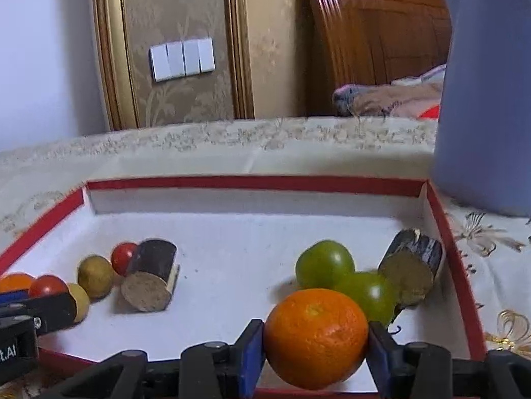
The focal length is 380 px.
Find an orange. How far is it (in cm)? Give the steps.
Position in the image: (315, 334)
Edge pixels: (316, 288), (316, 389)
Apparent span = 389 - 288 = 101 px
Real span ≈ 3.6 cm
Distance = focal length * real span / apparent span = 380 * 3.6 / 101 = 13.5 cm
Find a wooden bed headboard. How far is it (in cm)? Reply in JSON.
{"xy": [377, 31], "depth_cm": 118.8}
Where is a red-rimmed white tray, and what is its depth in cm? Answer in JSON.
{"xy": [239, 231], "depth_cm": 29.5}
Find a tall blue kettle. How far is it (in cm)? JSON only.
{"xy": [512, 130], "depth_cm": 28.7}
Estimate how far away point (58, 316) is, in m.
0.153
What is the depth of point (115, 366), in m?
0.079
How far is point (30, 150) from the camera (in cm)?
59.8
